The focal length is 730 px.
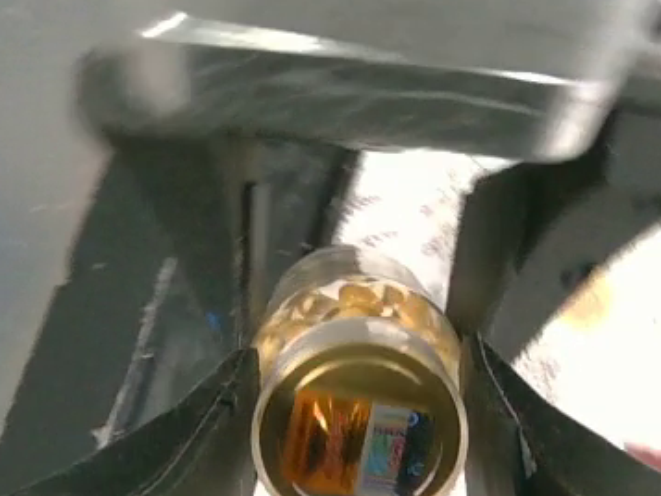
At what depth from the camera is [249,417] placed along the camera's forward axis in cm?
12.4

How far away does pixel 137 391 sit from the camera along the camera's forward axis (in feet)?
1.15

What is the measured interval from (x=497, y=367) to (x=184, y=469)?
0.06m

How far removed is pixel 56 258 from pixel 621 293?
0.28 meters

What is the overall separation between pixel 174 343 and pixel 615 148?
28.1 cm

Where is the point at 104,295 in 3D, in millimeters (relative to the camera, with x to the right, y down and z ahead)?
(-112, 24, 366)

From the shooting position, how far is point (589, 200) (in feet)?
0.38

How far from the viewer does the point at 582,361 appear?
0.30 metres

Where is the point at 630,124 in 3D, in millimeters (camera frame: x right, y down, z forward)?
(44, -18, 104)

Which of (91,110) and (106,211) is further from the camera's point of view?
(106,211)

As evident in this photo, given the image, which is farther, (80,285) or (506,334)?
(80,285)

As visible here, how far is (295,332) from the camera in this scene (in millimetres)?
142

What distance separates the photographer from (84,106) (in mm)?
104

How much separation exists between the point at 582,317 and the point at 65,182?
26.8cm

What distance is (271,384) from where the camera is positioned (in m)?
0.13

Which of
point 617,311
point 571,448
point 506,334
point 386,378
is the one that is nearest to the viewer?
point 571,448

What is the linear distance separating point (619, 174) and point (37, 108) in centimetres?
36.8

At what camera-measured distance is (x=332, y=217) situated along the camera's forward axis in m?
0.35

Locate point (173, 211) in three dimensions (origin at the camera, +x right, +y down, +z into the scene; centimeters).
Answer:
(-2.9, -0.7, 13.7)

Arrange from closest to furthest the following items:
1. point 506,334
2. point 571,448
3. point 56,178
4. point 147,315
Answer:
point 571,448, point 506,334, point 147,315, point 56,178

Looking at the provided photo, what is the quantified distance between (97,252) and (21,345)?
6.0 cm

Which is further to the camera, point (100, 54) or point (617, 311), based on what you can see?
point (617, 311)

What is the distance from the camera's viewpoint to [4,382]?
0.37m
